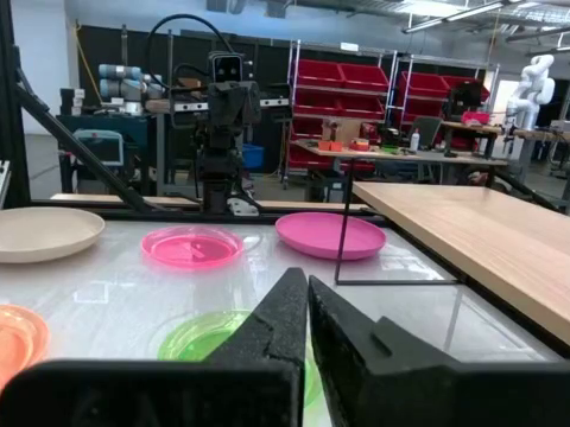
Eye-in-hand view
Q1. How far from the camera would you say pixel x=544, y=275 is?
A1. 25cm.

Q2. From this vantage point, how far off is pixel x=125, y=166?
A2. 256cm.

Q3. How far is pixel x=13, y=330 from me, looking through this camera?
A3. 34cm.

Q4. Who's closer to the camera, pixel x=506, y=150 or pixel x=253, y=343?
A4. Pixel x=253, y=343.

